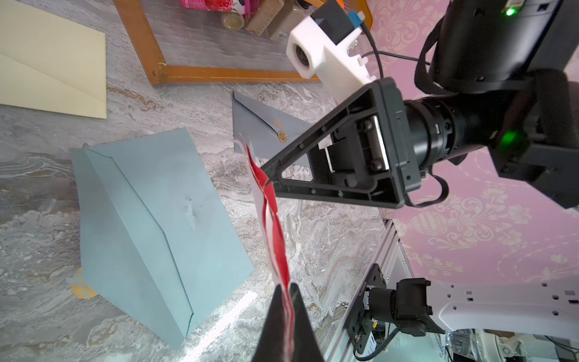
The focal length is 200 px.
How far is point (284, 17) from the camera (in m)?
0.41
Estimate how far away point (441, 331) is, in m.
0.35
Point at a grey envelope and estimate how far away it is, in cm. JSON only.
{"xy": [260, 121], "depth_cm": 39.3}
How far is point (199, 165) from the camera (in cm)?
29.0
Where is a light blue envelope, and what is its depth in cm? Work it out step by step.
Position in the image: (166, 261)
Edge pixels: (106, 144), (194, 328)
Apparent size = √((194 − 106)² + (328 − 144)²) = 204 px
True size ≈ 22.0 cm
Distance from the camera = focal length × true size / apparent size = 200 × 22.0 / 204 = 21.6 cm
